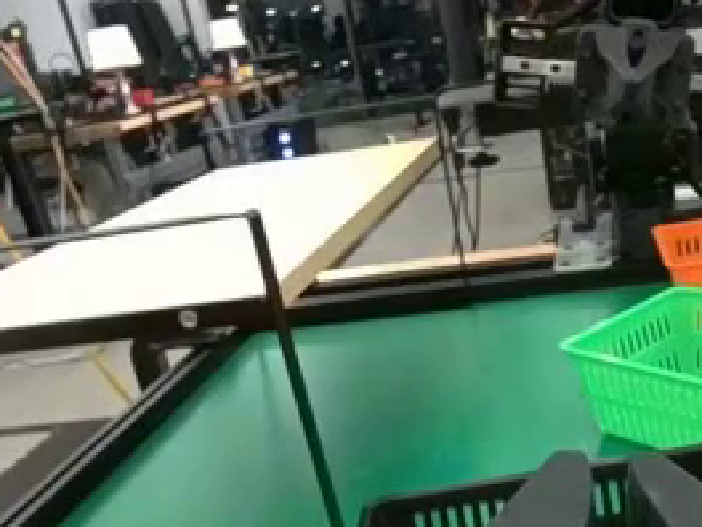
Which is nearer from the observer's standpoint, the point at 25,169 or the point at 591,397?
the point at 591,397

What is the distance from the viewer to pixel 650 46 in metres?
0.543

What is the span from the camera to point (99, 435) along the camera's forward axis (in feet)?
2.064

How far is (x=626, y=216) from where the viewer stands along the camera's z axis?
2.423 feet

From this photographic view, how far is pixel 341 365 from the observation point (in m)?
0.697

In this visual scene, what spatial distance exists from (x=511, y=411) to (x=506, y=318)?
7.10 inches

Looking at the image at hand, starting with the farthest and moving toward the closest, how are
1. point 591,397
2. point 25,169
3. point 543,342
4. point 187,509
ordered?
point 25,169 > point 543,342 > point 187,509 > point 591,397

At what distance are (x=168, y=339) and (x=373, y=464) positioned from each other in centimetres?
19.4

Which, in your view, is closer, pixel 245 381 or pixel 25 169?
pixel 245 381

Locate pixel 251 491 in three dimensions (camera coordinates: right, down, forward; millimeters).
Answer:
(-59, 138, 531)

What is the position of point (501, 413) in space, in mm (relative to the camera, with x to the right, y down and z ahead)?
(97, 97, 547)

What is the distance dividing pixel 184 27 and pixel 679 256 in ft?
14.305

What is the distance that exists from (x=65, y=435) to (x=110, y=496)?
260.7 cm

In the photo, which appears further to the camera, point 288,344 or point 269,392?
point 269,392

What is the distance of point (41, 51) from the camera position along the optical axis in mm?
4654

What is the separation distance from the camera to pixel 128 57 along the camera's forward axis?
4.504 metres

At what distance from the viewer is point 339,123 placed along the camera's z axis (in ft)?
14.734

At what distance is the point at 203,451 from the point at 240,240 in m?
0.197

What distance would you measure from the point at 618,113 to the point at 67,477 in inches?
16.48

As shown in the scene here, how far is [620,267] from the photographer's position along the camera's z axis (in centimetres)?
72.2

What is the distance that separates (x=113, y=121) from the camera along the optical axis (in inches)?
176.77

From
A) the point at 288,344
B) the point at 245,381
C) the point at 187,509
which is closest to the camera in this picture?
the point at 288,344

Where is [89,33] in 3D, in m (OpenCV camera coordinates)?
(-1.226, -1.096, 4.617)
